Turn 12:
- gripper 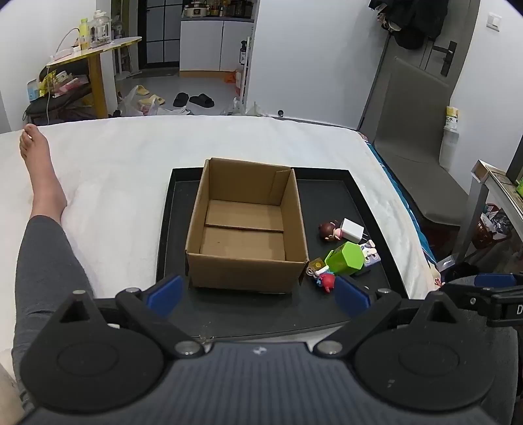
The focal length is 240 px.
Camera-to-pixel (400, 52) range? 1084 mm
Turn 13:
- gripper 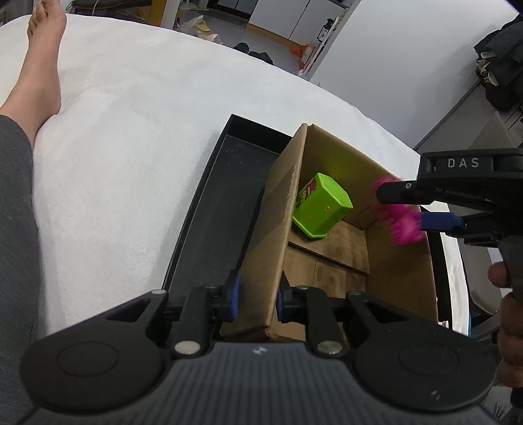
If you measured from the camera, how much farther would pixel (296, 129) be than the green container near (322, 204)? 182 mm
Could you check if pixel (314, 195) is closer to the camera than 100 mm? No
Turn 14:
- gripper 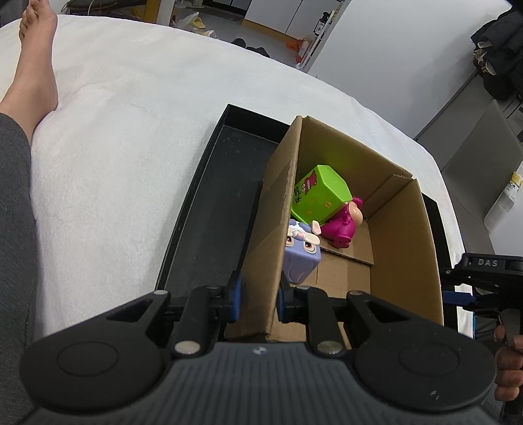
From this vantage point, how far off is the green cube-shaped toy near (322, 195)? 223 mm
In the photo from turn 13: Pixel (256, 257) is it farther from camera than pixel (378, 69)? No
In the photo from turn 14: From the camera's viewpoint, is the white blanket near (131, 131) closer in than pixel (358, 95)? Yes
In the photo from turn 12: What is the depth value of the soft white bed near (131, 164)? 551 mm
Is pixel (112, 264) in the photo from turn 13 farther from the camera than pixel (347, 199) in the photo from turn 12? No
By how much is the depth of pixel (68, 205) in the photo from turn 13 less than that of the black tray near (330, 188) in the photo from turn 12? 358 mm
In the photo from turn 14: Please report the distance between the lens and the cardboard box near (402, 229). 231 mm
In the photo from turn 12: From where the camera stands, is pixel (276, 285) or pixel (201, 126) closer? Pixel (276, 285)
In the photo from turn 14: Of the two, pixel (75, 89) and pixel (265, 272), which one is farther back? Pixel (75, 89)
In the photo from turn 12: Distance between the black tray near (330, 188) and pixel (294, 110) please 1338 mm
